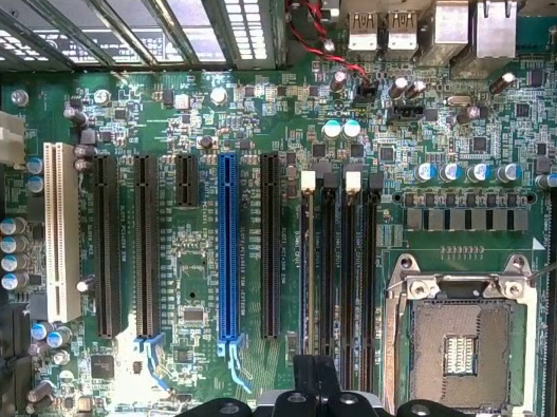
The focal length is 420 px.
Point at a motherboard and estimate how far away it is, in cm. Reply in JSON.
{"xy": [229, 224], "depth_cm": 20.2}
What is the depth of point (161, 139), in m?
0.207
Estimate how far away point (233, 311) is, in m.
0.205
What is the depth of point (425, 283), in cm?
20.5
